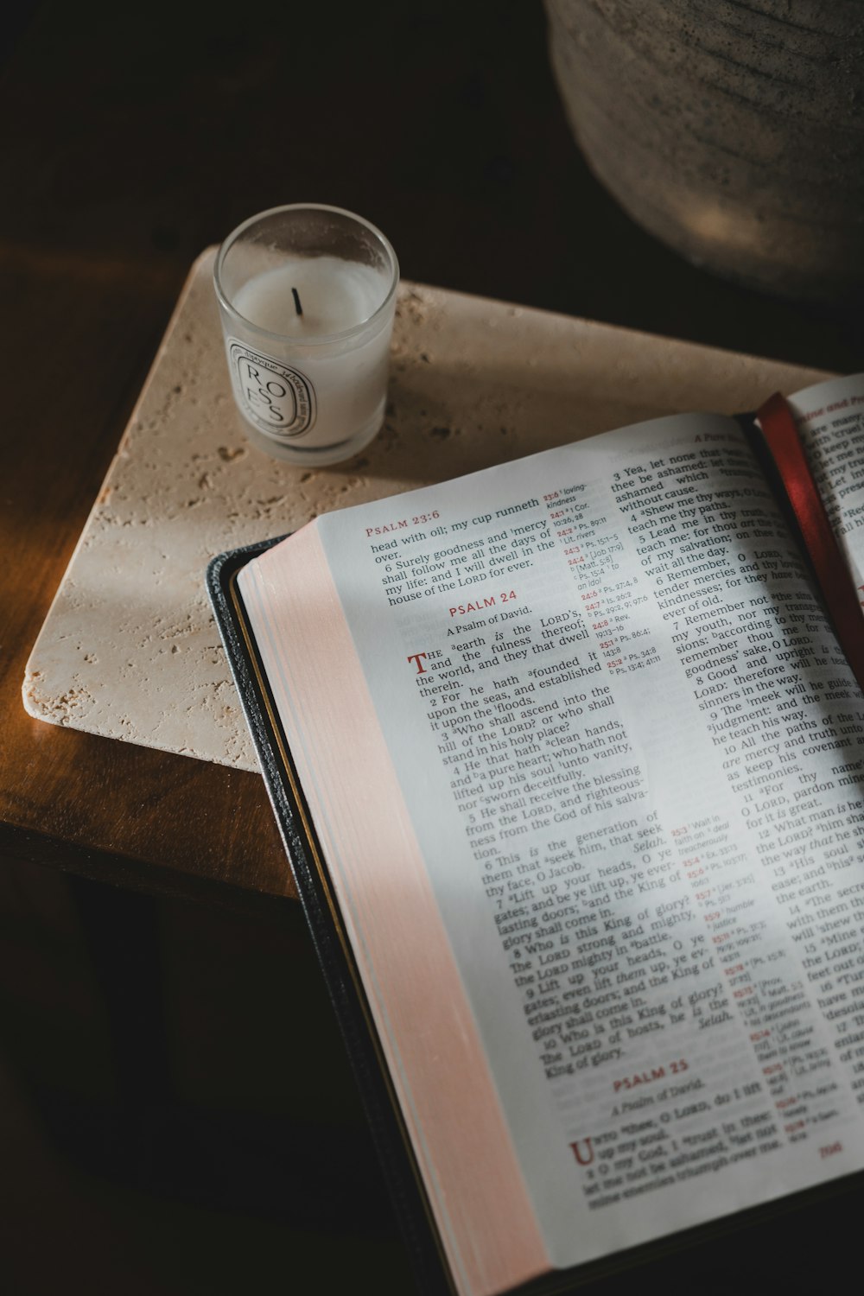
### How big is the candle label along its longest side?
38 millimeters

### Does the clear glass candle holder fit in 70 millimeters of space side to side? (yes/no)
yes

